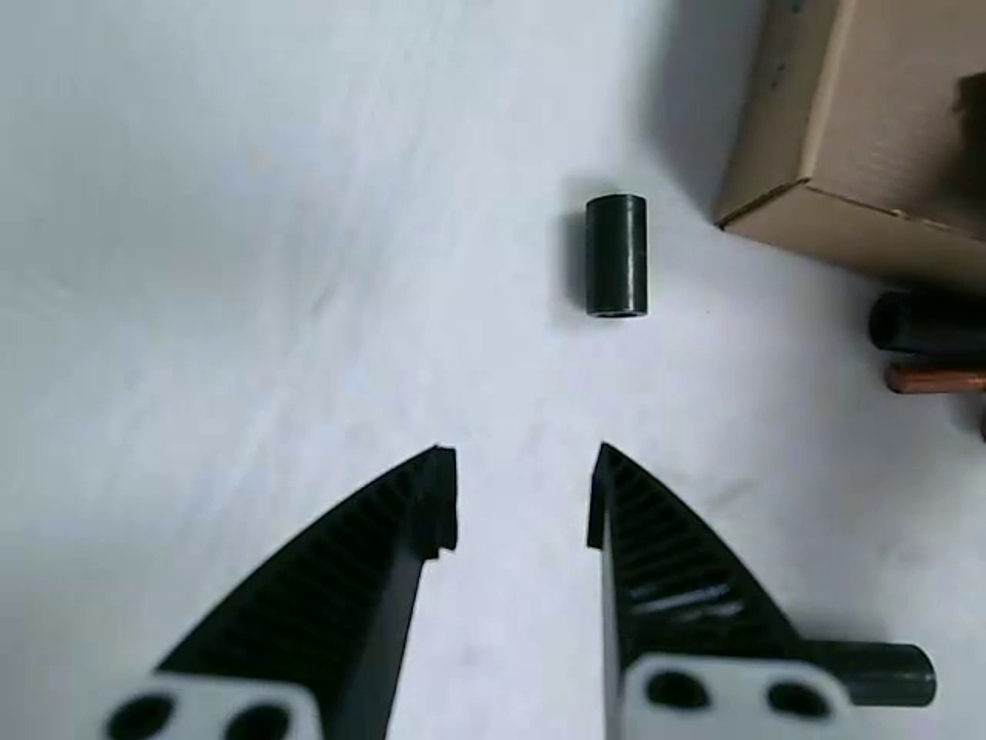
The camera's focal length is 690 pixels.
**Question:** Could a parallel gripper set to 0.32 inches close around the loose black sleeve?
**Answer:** No.

